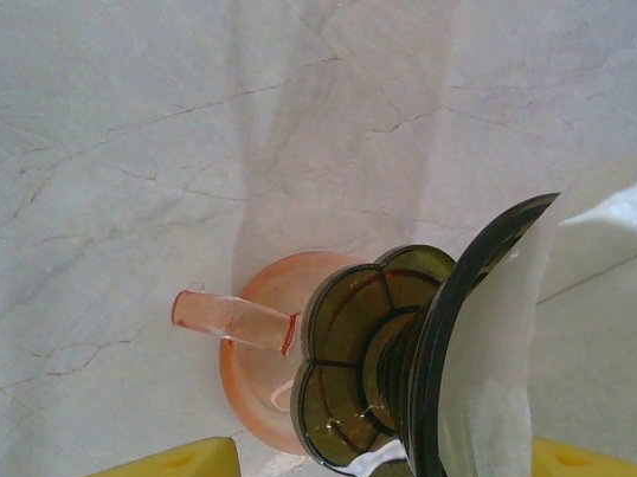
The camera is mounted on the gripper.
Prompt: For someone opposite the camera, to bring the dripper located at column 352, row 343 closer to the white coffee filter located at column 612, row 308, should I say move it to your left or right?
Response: left

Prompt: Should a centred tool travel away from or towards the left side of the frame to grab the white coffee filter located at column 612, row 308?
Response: away from

